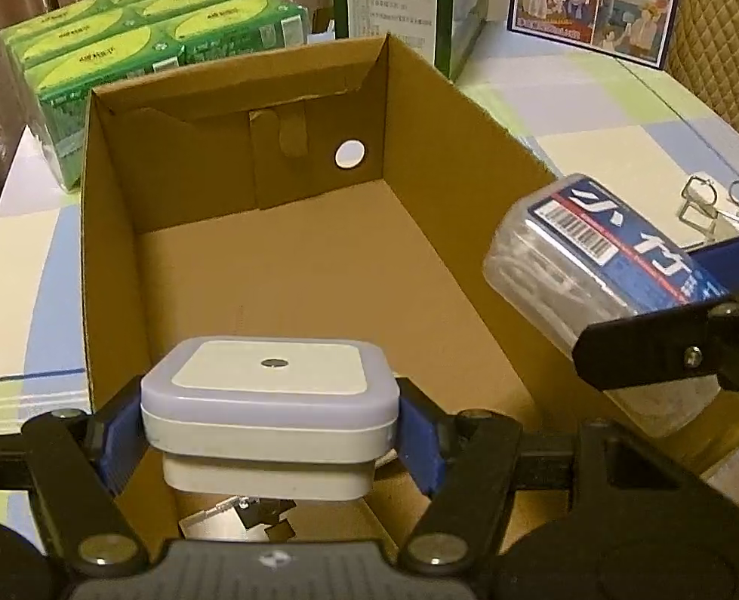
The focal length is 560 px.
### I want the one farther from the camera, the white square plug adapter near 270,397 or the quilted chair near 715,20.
quilted chair

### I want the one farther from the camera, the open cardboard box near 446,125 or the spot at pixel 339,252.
spot at pixel 339,252

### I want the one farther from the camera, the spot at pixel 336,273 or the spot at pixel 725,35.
spot at pixel 725,35

